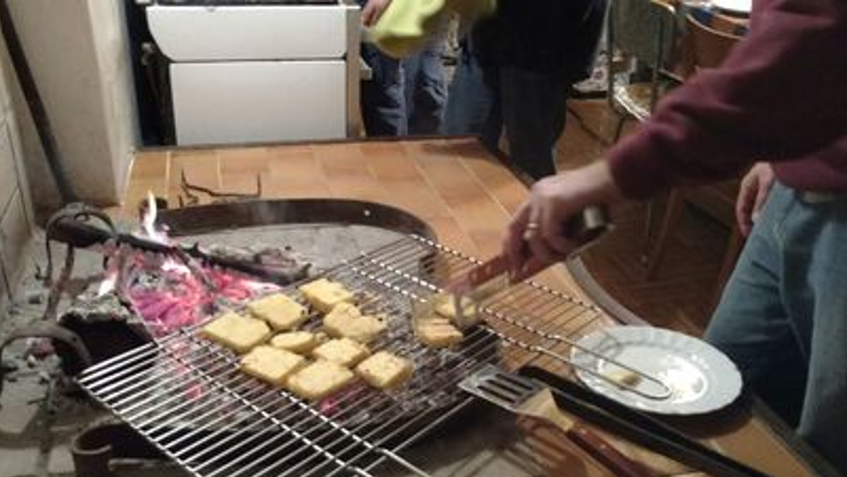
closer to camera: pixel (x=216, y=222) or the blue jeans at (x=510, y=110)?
pixel (x=216, y=222)

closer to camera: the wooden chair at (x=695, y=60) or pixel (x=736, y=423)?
pixel (x=736, y=423)

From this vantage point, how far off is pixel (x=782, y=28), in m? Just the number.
1.338

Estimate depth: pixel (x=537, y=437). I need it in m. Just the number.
1.675

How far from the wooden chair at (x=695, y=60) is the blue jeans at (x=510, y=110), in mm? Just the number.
553

